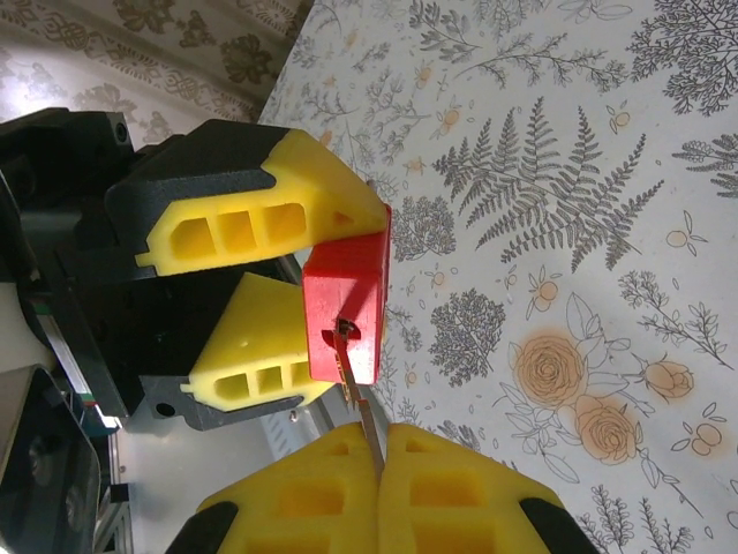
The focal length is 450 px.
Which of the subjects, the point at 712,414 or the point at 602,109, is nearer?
the point at 712,414

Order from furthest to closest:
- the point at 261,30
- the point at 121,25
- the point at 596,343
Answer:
the point at 261,30 → the point at 121,25 → the point at 596,343

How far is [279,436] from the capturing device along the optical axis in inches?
16.69

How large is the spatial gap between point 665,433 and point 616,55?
7.86 inches

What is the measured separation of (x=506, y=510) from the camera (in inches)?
2.37

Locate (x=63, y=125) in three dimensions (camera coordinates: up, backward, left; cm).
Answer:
(4.0, -11.8, 8.1)

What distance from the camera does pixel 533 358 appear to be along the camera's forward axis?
0.253m

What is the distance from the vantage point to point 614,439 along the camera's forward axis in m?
0.215

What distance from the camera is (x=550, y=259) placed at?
256mm

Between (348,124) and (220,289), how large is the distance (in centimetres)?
31.0

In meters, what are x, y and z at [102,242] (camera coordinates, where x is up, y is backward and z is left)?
(0.008, -0.109, 0.066)

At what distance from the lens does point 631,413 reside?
211 millimetres

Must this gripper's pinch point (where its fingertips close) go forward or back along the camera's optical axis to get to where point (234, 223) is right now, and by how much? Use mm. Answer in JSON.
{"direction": "forward", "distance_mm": 24}

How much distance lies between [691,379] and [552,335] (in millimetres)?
67

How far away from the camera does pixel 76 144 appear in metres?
0.121

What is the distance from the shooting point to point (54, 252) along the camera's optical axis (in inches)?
4.29

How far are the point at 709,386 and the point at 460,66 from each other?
0.264 metres

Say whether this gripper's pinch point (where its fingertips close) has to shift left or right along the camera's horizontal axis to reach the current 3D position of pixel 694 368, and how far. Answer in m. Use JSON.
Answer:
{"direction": "right", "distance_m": 0.141}

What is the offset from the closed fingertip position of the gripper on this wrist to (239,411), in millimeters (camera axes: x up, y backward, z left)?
(-8, -53, 44)

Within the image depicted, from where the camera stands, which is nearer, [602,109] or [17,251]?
[17,251]

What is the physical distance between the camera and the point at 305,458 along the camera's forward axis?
76 mm

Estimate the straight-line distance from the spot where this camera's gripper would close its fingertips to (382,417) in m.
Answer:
0.248

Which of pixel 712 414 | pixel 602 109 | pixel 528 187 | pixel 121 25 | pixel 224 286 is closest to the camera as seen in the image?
pixel 224 286

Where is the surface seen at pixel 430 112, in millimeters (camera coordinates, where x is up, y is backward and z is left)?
(129, -353, -46)

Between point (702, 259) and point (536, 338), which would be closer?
point (702, 259)

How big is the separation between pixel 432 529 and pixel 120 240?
95 mm

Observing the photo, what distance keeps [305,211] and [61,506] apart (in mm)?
90
